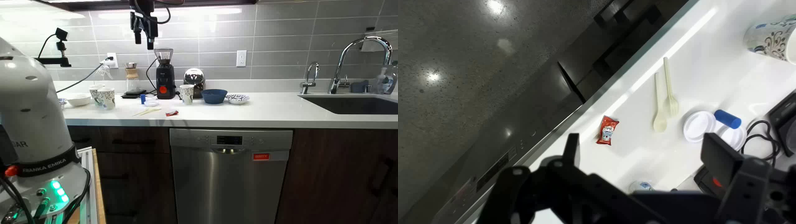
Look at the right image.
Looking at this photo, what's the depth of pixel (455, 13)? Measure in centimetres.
108.1 centimetres from the camera.
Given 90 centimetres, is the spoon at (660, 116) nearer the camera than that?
Yes.
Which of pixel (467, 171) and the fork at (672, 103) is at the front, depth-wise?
The fork at (672, 103), it seems.
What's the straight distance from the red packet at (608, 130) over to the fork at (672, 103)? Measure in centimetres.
Just about 16.7 centimetres.
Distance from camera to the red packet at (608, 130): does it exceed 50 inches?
No.
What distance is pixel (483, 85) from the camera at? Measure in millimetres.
I'd say 1221 millimetres.
